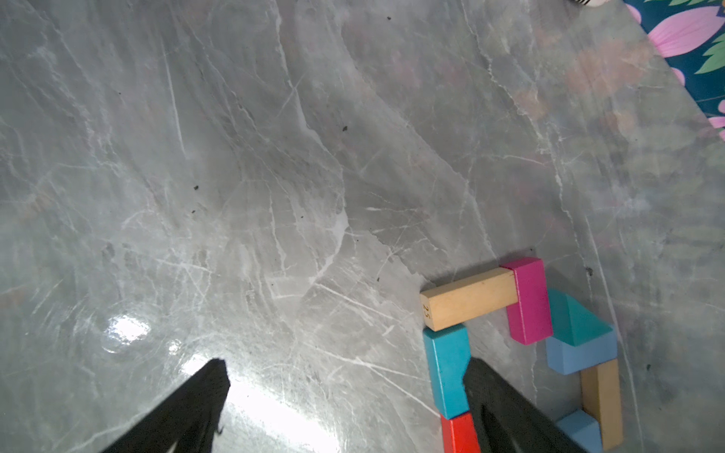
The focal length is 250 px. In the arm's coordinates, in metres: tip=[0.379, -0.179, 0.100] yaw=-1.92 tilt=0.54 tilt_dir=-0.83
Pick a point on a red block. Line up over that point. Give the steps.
Red block: pixel (459, 431)
Where the gripper would land: (321, 304)
Error right in the image: about 0.101 m
Error up in the image: about -0.094 m
Image right, in the arm's axes = (cos(yaw), sin(yaw)) = (cos(-1.92), sin(-1.92)) = (-0.342, -0.940)
Image up, in the arm's axes = (-sin(yaw), cos(yaw)) = (0.940, -0.342)
Move = error right * image right + error up * image up = 0.101 * (-0.342, -0.940) + (-0.094) * (0.940, -0.342) = (-0.123, -0.063) m
Target = tip + move = (0.379, -0.179) + (-0.123, -0.063) = (0.256, -0.242) m
Length of the move = sqrt((-0.123)^2 + (-0.063)^2) = 0.138 m
Lined up before the move (within 0.02 m)? 0.138 >= 0.02, so no
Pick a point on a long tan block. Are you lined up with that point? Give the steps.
Long tan block: pixel (474, 296)
Where the gripper would land: (321, 304)
Error right in the image: about 0.114 m
Error up in the image: about 0.001 m
Image right, in the arm's axes = (cos(yaw), sin(yaw)) = (cos(-1.92), sin(-1.92)) = (-0.342, -0.940)
Image up, in the arm's axes = (-sin(yaw), cos(yaw)) = (0.940, -0.342)
Move = error right * image right + error up * image up = 0.114 * (-0.342, -0.940) + 0.001 * (0.940, -0.342) = (-0.038, -0.108) m
Target = tip + move = (0.379, -0.179) + (-0.038, -0.108) = (0.341, -0.287) m
Length of the move = sqrt((-0.038)^2 + (-0.108)^2) = 0.114 m
Lined up (within 0.02 m)? 0.114 >= 0.02, so no
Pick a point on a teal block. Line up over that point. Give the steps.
Teal block: pixel (446, 343)
Where the gripper would land: (321, 304)
Error right in the image: about 0.091 m
Error up in the image: about -0.031 m
Image right, in the arm's axes = (cos(yaw), sin(yaw)) = (cos(-1.92), sin(-1.92)) = (-0.342, -0.940)
Image up, in the arm's axes = (-sin(yaw), cos(yaw)) = (0.940, -0.342)
Move = error right * image right + error up * image up = 0.091 * (-0.342, -0.940) + (-0.031) * (0.940, -0.342) = (-0.060, -0.075) m
Target = tip + move = (0.379, -0.179) + (-0.060, -0.075) = (0.319, -0.254) m
Length of the move = sqrt((-0.060)^2 + (-0.075)^2) = 0.096 m
Lined up before the move (within 0.02 m)? 0.096 >= 0.02, so no
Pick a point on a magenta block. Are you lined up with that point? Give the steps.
Magenta block: pixel (529, 313)
Where the gripper would land: (321, 304)
Error right in the image: about 0.164 m
Error up in the image: about -0.016 m
Image right, in the arm's axes = (cos(yaw), sin(yaw)) = (cos(-1.92), sin(-1.92)) = (-0.342, -0.940)
Image up, in the arm's axes = (-sin(yaw), cos(yaw)) = (0.940, -0.342)
Move = error right * image right + error up * image up = 0.164 * (-0.342, -0.940) + (-0.016) * (0.940, -0.342) = (-0.071, -0.149) m
Target = tip + move = (0.379, -0.179) + (-0.071, -0.149) = (0.308, -0.328) m
Length of the move = sqrt((-0.071)^2 + (-0.149)^2) = 0.165 m
Lined up (within 0.02 m)? 0.165 >= 0.02, so no
